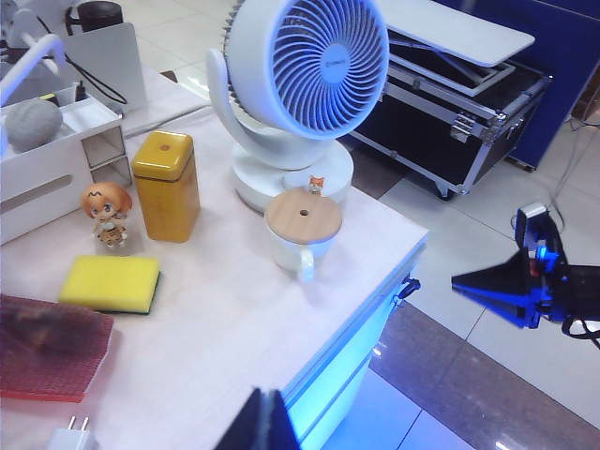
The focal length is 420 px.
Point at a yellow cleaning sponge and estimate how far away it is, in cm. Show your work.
Location: (103, 283)
Edge pixels: (107, 311), (110, 256)
Span in pixels = √((110 − 107)² + (311 − 256)²) = 55 px
Actual span ≈ 7.1 cm
Distance from the camera = focal length × actual span ÷ span in pixels = 420 × 7.1 ÷ 55 = 54.2 cm
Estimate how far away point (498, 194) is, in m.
2.022
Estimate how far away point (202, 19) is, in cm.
322.8
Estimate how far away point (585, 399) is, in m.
1.332
